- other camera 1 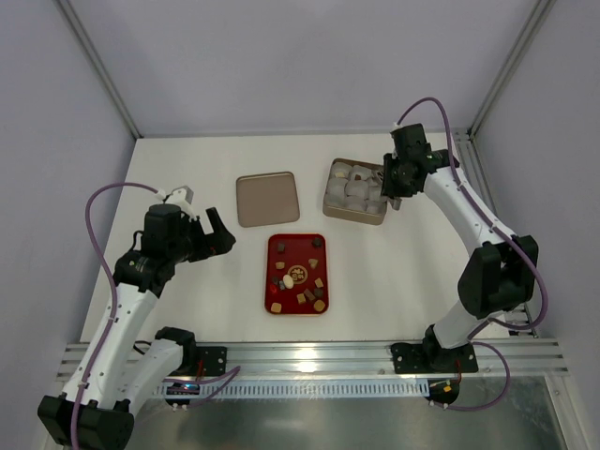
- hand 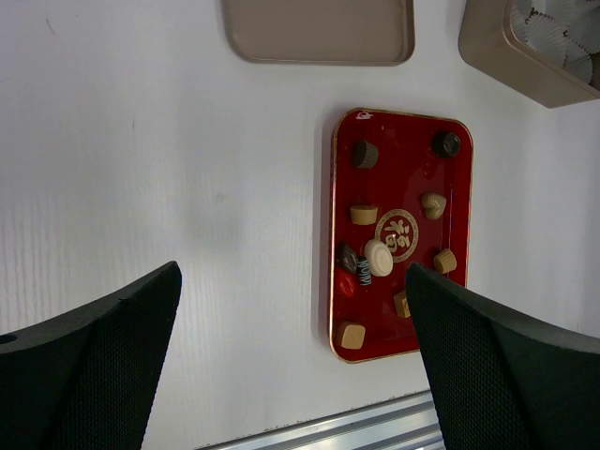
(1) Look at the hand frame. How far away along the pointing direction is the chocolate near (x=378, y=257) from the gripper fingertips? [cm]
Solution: About 12.4cm
